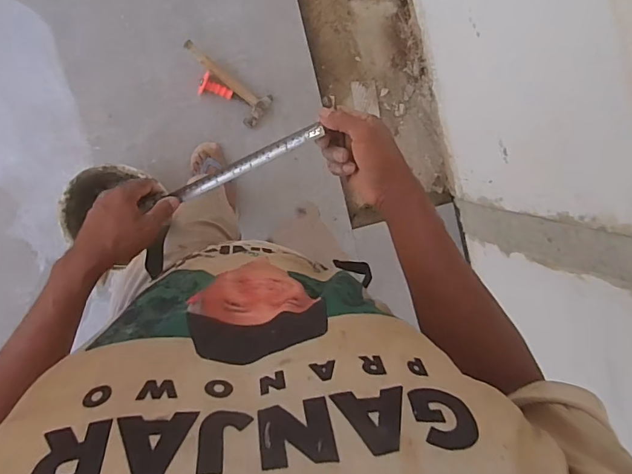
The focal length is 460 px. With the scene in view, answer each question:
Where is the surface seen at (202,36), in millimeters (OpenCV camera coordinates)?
(-347, -617, 1330)

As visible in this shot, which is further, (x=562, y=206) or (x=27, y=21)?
(x=27, y=21)

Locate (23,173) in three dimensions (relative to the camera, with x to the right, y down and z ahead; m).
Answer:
(-0.859, -0.190, 1.295)

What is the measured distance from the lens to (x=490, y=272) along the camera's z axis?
1462mm

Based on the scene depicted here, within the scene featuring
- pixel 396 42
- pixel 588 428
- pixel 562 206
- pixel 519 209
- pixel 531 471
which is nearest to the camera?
pixel 531 471

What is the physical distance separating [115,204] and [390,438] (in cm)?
41.2

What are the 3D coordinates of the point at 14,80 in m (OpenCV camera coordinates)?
(-0.887, -0.461, 1.263)

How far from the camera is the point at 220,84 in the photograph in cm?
135.9

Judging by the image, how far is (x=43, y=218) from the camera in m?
1.327

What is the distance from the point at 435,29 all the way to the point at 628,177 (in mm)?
759

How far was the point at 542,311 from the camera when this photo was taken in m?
1.263

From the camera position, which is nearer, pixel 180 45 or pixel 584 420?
pixel 584 420

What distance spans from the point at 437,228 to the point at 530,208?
82.3 centimetres

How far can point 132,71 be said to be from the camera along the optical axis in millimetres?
1335

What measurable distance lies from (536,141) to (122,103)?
45.76 inches

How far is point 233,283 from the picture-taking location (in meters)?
0.366

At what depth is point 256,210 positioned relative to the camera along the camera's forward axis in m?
1.464

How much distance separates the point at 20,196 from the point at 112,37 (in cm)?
55.0

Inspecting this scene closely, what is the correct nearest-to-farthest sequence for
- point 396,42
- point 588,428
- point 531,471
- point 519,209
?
point 531,471
point 588,428
point 519,209
point 396,42

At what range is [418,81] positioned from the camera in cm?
154.5

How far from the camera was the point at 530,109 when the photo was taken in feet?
3.559

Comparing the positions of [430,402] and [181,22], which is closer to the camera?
[430,402]

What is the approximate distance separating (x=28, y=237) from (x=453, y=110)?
52.52 inches
